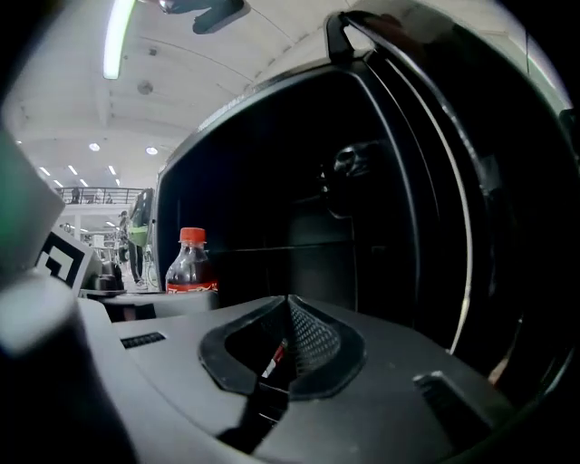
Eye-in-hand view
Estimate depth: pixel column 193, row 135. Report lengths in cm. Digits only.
14.5

